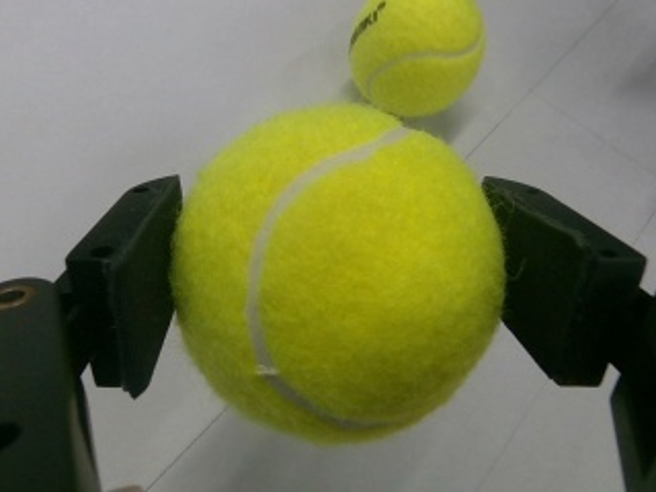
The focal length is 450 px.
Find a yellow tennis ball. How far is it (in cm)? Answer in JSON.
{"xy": [339, 271], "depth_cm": 7.5}
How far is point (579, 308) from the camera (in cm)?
7.9
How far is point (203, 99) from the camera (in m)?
0.242
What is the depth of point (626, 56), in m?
0.291
